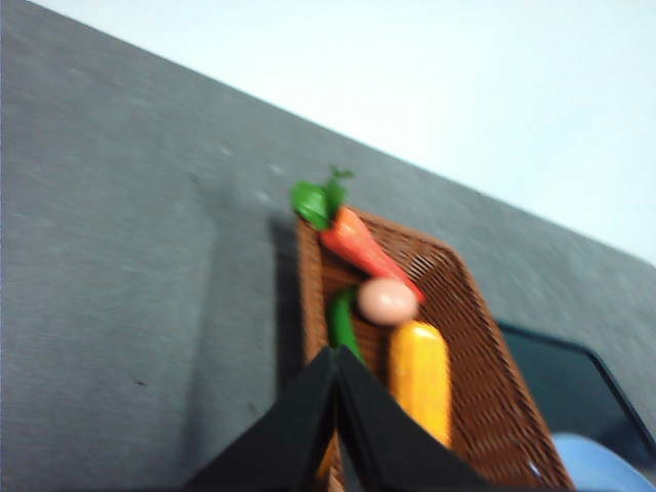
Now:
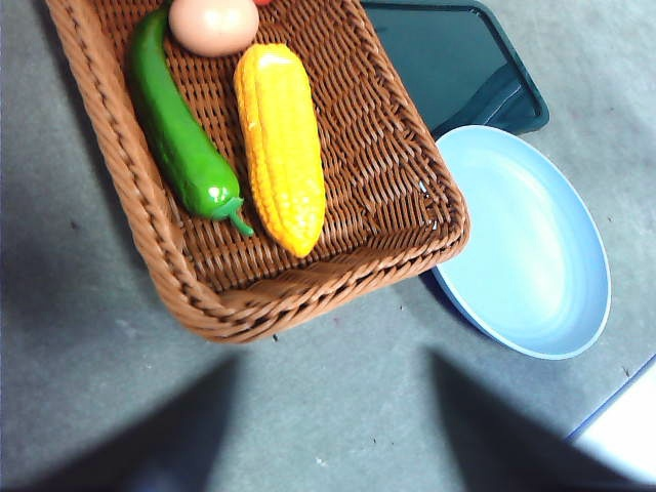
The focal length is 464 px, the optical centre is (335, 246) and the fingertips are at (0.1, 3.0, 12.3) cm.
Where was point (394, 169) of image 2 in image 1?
[508, 448]
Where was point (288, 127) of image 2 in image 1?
[429, 380]
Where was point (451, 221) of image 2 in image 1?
out of view
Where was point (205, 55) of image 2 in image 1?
[373, 323]
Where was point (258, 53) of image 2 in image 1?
[414, 327]
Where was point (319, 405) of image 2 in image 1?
out of view
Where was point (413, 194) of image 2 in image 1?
[526, 476]
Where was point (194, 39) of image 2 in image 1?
[369, 310]
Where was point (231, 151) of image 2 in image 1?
[380, 386]
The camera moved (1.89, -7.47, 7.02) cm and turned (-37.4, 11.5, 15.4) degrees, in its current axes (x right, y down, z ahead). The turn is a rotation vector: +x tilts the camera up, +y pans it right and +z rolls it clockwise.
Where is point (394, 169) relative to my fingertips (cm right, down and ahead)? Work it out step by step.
Same point in image 1: (508, 448)
Lens distortion: small
Without the rotation = (508, 448) rotated by (37.4, -11.5, -15.4) degrees = (406, 95)
Shift in y = 95 - 169 = -74 px
Pixels from centre = 95 - 246 = -151 px
Depth = (focal length · move down - pixels from centre · move ahead) / shift = (464 · (-7.47) - (-151) · 7.02) / (-74) = (-3466.08 - (-1060.02)) / (-74) = -2406.06 / (-74) = 32.5 cm
Right of the camera = (x - centre x) · depth / focal length = (394 - 335) · 32.5 / 464 = 4.1 cm
Down from the camera = (y - centre y) · depth / focal length = (169 - 246) · 32.5 / 464 = -5.4 cm
Offset = (right, down, depth) - fingertips = (4.1, -5.4, 32.5) - (0.1, 3.0, 12.3) = (4.0, -8.4, 20.2) cm
Between the fingers? no
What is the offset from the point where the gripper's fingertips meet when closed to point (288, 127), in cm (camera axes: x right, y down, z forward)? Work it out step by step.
Same point in image 1: (429, 380)
Lens distortion: small
Without the rotation = (429, 380) rotated by (37.4, -11.5, -15.4) degrees = (324, 50)
Shift in y = 50 - 127 = -77 px
Pixels from centre = 50 - 246 = -196 px
Depth = (focal length · move down - pixels from centre · move ahead) / shift = (464 · (-7.47) - (-196) · 7.02) / (-77) = (-3466.08 - (-1375.92)) / (-77) = -2090.16 / (-77) = 27.1 cm
Right of the camera = (x - centre x) · depth / focal length = (288 - 335) · 27.1 / 464 = -2.7 cm
Down from the camera = (y - centre y) · depth / focal length = (127 - 246) · 27.1 / 464 = -7.0 cm
Offset = (right, down, depth) - fingertips = (-2.7, -7.0, 27.1) - (0.1, 3.0, 12.3) = (-2.8, -10.0, 14.8) cm
Between the fingers? no
